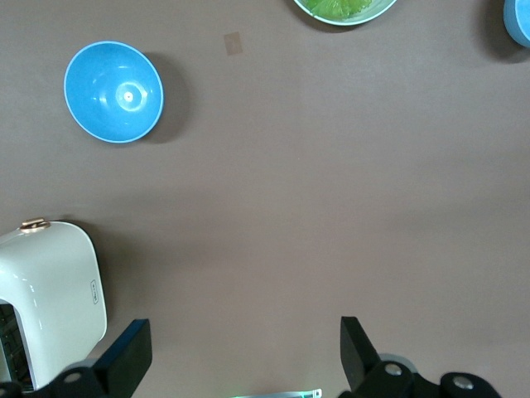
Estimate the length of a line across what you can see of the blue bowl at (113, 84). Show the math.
Physical size ≈ 13.5 cm
Edges: (113, 41), (113, 142)
Apparent size = 142 − 41 = 101 px
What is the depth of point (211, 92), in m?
0.497
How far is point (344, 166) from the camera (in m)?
0.531
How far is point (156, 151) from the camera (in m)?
0.516
